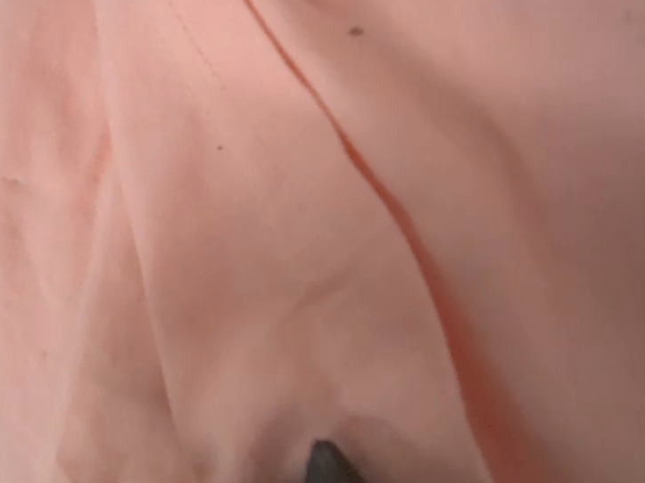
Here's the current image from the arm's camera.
Give an estimate of the distance between pixel (x=141, y=220) and pixel (x=109, y=400). I need it in millimetres.

approximately 33 mm

From this vantage point, how far off is pixel (x=419, y=188) (millimetres)?

approximately 106 mm

Depth-wise, pixel (x=41, y=131) or pixel (x=344, y=381): which comes first?

pixel (x=344, y=381)

